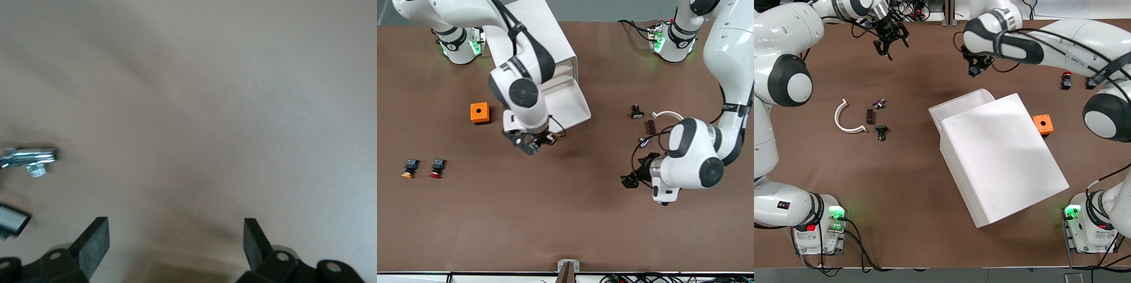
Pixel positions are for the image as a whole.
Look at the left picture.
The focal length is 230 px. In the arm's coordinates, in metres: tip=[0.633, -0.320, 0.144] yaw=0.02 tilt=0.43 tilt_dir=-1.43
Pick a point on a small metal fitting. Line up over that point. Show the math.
Small metal fitting: at (29, 158)
Spot straight below the gripper: (175, 134)
Error right in the picture ≈ -0.182 m
Error up in the picture ≈ -0.017 m
Picture right, in the arm's axes = (cos(yaw), sin(yaw)) = (cos(0.02), sin(0.02)) = (1.000, 0.020)
Picture up, in the arm's axes = (-sin(yaw), cos(yaw)) = (-0.020, 1.000)
Move = error right × picture right + error up × picture up = -0.182 × (1.000, 0.020) + (-0.017) × (-0.020, 1.000) = (-0.182, -0.021) m
Target = tip + move = (0.633, -0.320) + (-0.182, -0.021) = (0.451, -0.341) m
Distance to move = √((-0.182)² + (-0.021)²) = 0.183 m
Lined up to begin with (within 0.02 m)? 0.183 ≥ 0.02, so no
